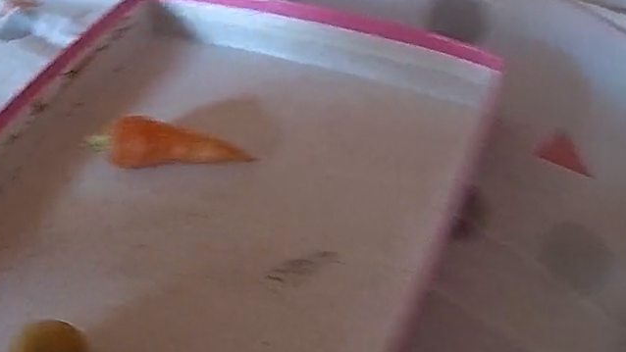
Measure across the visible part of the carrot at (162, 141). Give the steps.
Physical size: about 5.8 cm
Endpoints: (88, 141), (226, 141)
Size in pixels = 226 - 88 = 138 px
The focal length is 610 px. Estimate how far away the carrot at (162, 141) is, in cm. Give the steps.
Depth = focal length * physical size / size in pixels = 610 * 5.8 / 138 = 25.6 cm
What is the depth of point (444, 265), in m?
0.21
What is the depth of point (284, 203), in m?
0.23
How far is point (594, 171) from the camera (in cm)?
22.8
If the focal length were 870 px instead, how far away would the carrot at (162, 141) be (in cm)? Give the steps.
Depth = focal length * physical size / size in pixels = 870 * 5.8 / 138 = 36.6 cm
